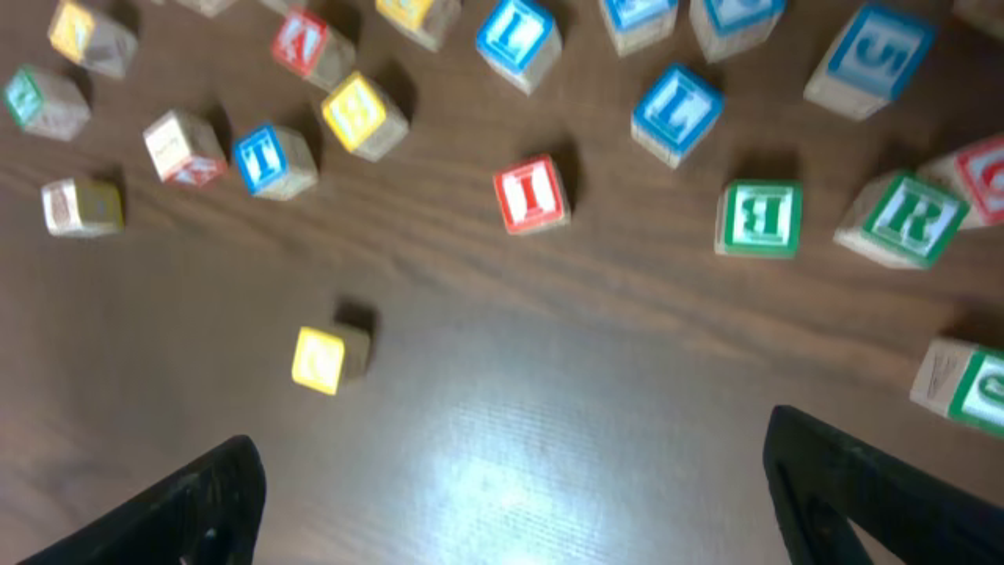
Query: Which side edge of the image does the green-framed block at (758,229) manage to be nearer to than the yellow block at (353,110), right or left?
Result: Right
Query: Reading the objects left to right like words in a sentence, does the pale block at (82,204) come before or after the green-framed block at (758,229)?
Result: Before
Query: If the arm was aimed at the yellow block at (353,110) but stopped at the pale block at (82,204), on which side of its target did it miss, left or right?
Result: Left
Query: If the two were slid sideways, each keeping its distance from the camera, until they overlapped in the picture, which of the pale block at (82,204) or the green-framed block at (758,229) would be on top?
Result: The green-framed block
